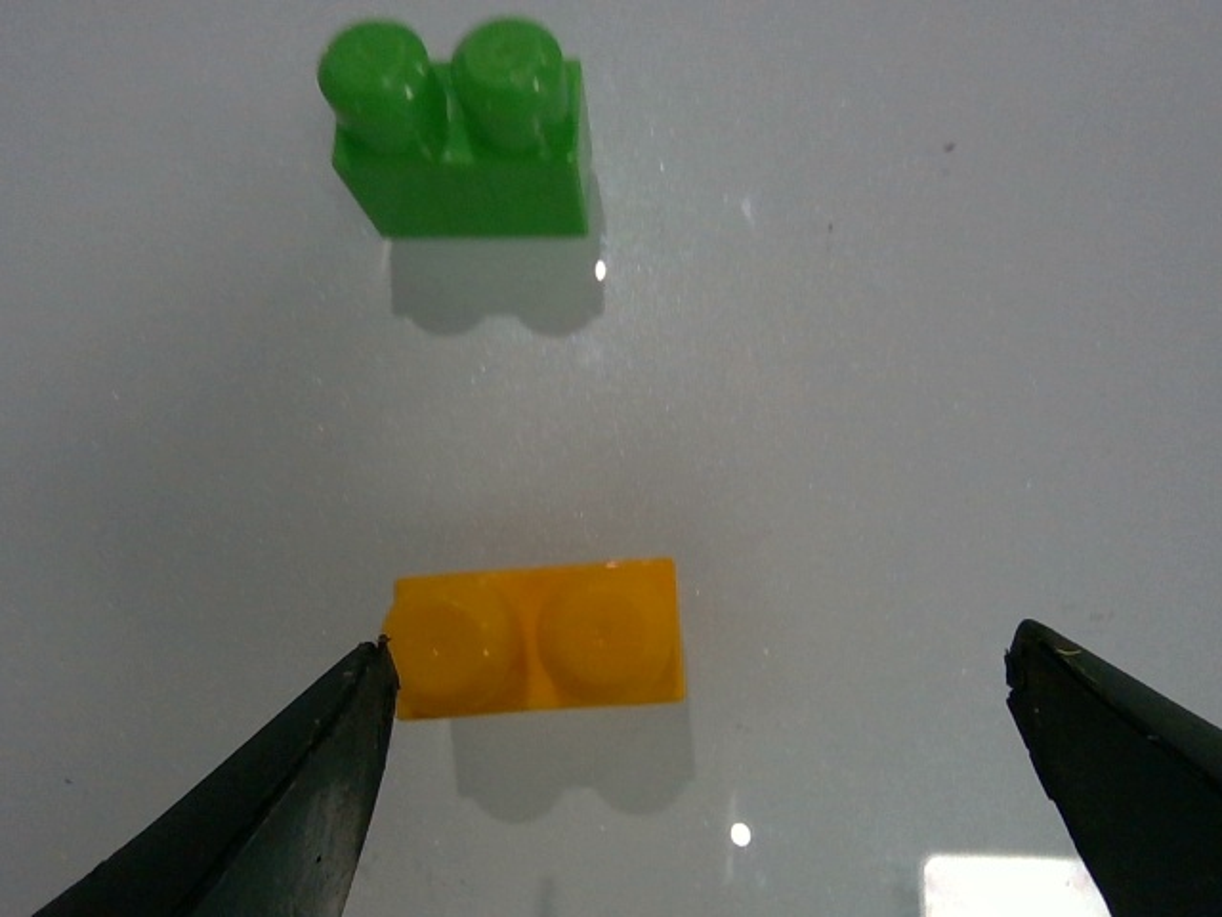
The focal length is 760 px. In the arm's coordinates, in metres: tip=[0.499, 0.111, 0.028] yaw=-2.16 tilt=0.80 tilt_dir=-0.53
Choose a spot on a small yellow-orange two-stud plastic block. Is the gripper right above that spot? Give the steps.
Small yellow-orange two-stud plastic block: at (539, 640)
Where the gripper would land: (663, 648)
Offset right in the picture ≈ -0.025 m
Offset up in the picture ≈ 0.001 m
Picture right, in the arm's axes = (cos(yaw), sin(yaw)) = (cos(-2.16), sin(-2.16)) = (-0.556, -0.831)
Picture up, in the arm's axes = (-sin(yaw), cos(yaw)) = (0.831, -0.556)
Move = offset right * picture right + offset up * picture up = -0.025 * (-0.556, -0.831) + 0.001 * (0.831, -0.556) = (0.015, 0.020) m
Target = tip + move = (0.499, 0.111) + (0.015, 0.020) = (0.514, 0.131) m
Distance to move = sqrt(0.015^2 + 0.020^2) = 0.025 m
Lined up (within 0.02 m)? 0.025 >= 0.02, so no
